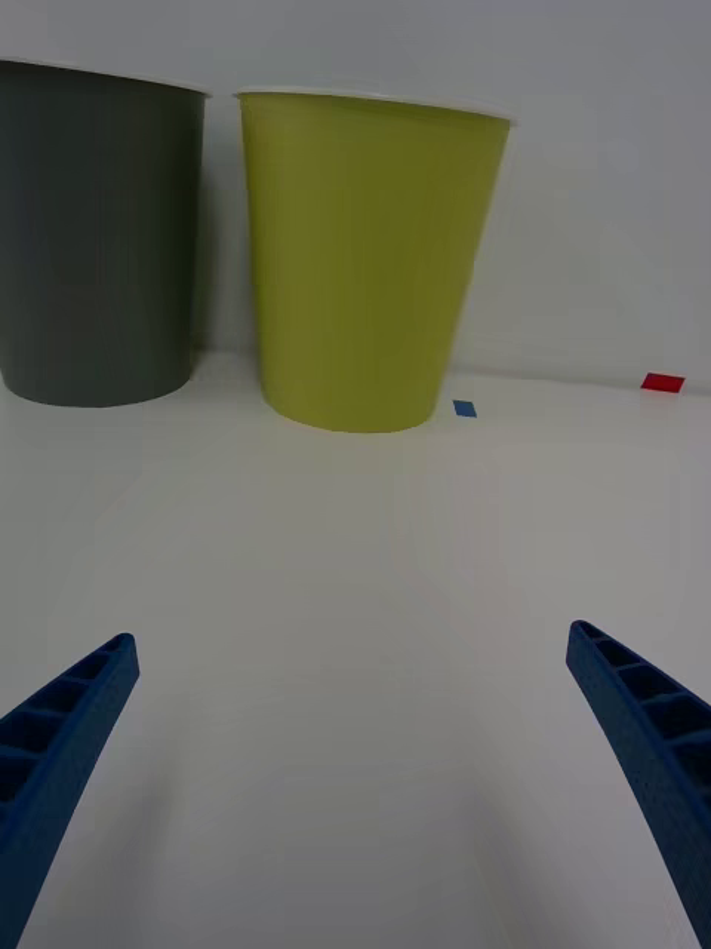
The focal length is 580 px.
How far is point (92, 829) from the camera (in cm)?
18.7
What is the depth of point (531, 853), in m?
0.19
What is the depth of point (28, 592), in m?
0.28
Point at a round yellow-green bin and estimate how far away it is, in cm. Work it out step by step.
Location: (369, 267)
Edges: (346, 432), (375, 99)
Apparent span = √((375 − 346)² + (432 − 99)²) = 334 px
Actual span ≈ 22.7 cm
Distance from the camera = focal length × actual span ÷ apparent span = 580 × 22.7 ÷ 334 = 39.4 cm
